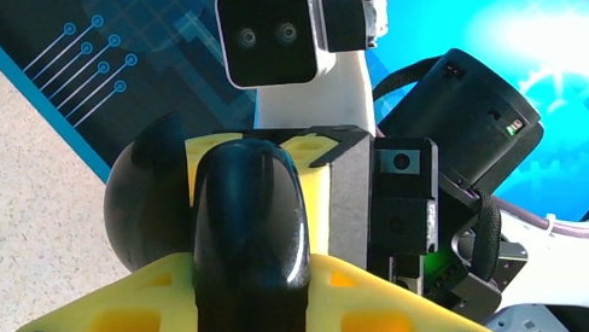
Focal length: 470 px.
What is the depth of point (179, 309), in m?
0.069
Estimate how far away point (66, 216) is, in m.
0.527
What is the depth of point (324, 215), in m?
0.119
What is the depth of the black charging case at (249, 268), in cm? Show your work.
Real span ≈ 1.8 cm
Edges: (193, 268), (309, 268)
Span in pixels = 309 - 193 = 116 px
Distance from the camera = focal length * real span / span in pixels = 470 * 1.8 / 116 = 7.3 cm
